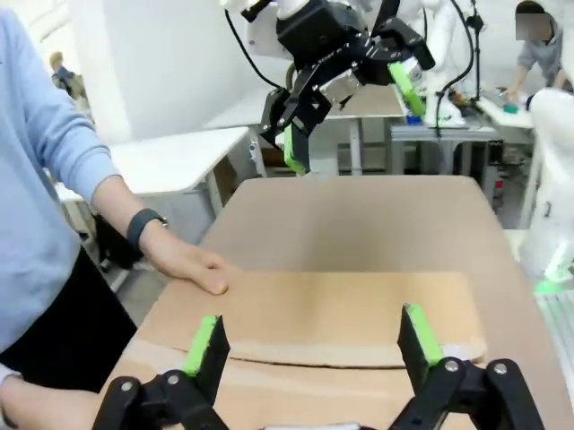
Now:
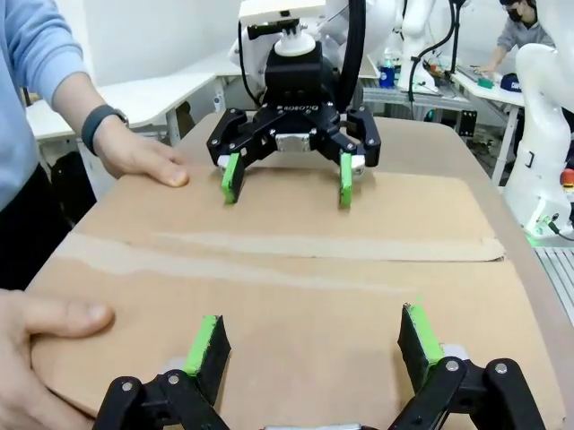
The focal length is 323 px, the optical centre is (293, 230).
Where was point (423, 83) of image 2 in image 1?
[449, 117]
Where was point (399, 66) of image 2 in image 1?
[425, 98]
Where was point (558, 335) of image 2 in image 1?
[551, 397]
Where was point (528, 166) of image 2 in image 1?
[546, 215]
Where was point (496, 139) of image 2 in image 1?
[528, 157]
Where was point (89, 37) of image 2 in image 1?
[122, 92]
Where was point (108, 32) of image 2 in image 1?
[140, 86]
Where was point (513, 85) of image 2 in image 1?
hidden
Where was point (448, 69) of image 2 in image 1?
[474, 96]
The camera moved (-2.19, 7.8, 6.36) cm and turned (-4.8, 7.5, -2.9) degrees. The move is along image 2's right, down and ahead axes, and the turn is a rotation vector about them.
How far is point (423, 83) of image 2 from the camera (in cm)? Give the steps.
In image 1: (449, 117)
Lens distortion: too large to triangulate
Depth ≈ 143.3 cm
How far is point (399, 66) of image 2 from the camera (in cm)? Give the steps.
In image 1: (425, 98)
Lens distortion: too large to triangulate
Depth ≈ 152.6 cm
